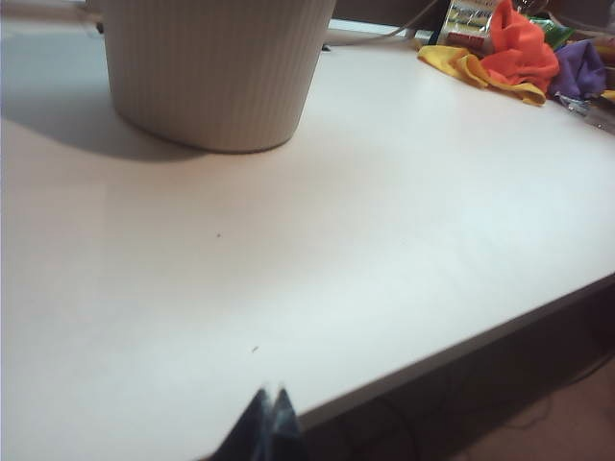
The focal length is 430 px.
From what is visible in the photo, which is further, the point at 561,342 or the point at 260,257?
the point at 561,342

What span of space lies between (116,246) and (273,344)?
0.401 feet

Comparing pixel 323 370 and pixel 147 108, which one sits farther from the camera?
pixel 147 108

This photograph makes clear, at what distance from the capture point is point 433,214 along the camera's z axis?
41.3 cm

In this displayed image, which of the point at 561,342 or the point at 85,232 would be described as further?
the point at 561,342

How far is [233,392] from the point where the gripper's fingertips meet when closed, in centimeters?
14.0

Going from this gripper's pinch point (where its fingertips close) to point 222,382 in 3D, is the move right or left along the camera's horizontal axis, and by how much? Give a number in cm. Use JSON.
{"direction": "left", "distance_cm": 3.9}

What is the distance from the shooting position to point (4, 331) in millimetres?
220

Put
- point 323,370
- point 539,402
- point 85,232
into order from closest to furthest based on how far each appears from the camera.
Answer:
1. point 323,370
2. point 85,232
3. point 539,402

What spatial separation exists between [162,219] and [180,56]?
5.21 inches

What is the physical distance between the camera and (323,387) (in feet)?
0.782

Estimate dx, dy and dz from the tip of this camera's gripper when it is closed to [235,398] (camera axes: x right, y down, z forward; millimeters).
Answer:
(-31, 47, 127)

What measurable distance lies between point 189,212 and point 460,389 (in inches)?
42.47

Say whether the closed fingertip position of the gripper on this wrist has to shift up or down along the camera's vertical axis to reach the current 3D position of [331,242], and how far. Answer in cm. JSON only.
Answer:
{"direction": "up", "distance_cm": 2.9}

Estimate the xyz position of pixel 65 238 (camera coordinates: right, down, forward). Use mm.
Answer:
(-159, 4, 279)

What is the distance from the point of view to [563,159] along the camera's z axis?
2.014 feet

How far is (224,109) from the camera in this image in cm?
37.6

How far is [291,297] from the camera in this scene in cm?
28.6

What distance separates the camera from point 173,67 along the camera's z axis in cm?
35.1

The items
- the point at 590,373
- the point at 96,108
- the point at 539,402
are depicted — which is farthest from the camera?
the point at 590,373

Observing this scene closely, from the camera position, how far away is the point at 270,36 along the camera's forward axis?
0.344m

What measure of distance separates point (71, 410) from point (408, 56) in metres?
0.846

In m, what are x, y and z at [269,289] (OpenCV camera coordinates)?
(-0.030, 0.038, 0.286)

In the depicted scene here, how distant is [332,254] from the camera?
1.083 feet

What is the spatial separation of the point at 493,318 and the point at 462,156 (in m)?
0.279

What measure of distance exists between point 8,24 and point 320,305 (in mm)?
537

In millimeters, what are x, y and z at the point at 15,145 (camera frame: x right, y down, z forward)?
(-234, -67, 341)
